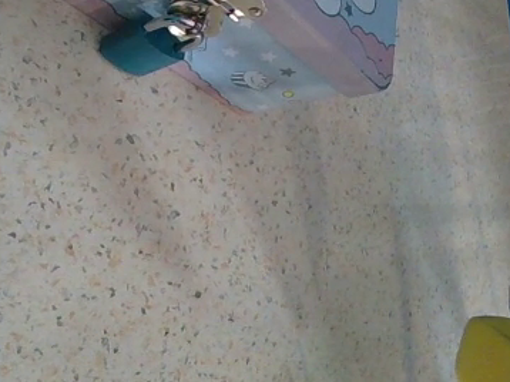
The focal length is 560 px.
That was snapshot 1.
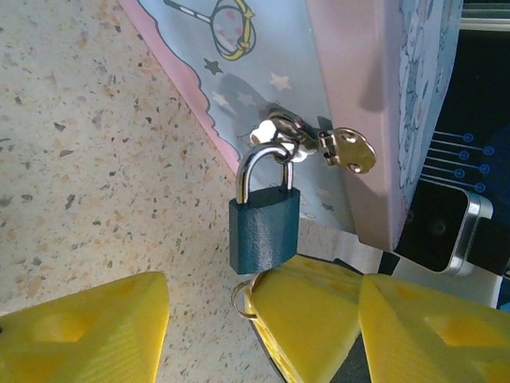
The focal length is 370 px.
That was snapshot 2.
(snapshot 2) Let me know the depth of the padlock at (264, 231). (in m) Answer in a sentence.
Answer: The padlock at (264, 231) is at a depth of 0.11m.
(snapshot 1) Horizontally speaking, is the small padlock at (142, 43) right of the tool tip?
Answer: Nope
